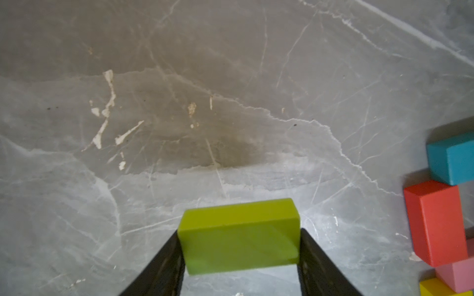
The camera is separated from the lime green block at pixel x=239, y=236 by 3 in.
